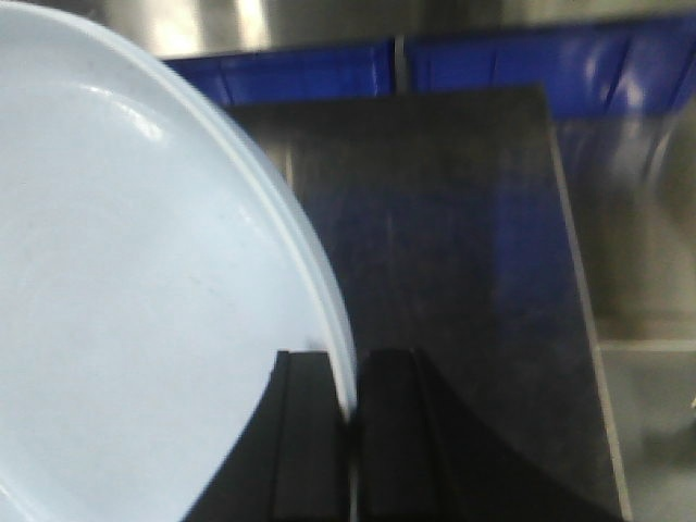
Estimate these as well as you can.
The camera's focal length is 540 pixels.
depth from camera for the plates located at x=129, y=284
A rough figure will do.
14 cm.
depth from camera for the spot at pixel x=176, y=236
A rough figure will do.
13 cm.
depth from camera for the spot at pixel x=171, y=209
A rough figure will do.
13 cm.
